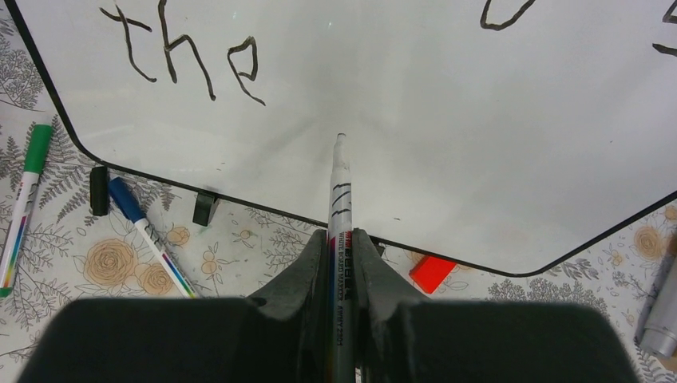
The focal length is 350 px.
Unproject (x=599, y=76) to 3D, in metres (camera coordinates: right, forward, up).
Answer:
(0.132, 0.174, 0.061)

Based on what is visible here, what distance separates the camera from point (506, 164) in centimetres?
22.9

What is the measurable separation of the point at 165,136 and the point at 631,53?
0.283 metres

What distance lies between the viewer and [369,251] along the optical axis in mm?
111

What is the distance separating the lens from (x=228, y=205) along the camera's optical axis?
1.047 feet

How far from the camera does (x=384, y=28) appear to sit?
0.171 metres

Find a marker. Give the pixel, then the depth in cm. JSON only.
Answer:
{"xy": [338, 187], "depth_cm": 15.5}

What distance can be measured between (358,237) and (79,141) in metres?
0.258

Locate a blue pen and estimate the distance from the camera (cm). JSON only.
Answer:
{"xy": [147, 231], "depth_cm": 29.2}

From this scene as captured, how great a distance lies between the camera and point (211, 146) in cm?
25.3

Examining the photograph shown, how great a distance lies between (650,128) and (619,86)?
40 millimetres

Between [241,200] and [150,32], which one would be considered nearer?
[150,32]

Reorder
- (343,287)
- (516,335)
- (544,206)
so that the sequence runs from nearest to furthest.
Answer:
(516,335) → (343,287) → (544,206)

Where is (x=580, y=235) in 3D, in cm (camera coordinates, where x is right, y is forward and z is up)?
(19.4, 27.8, -3.3)

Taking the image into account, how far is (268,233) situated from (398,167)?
0.143m

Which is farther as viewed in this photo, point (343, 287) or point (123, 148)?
point (123, 148)

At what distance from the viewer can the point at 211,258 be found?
307 mm

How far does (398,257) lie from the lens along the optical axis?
1.118 ft

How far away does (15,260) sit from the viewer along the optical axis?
273mm
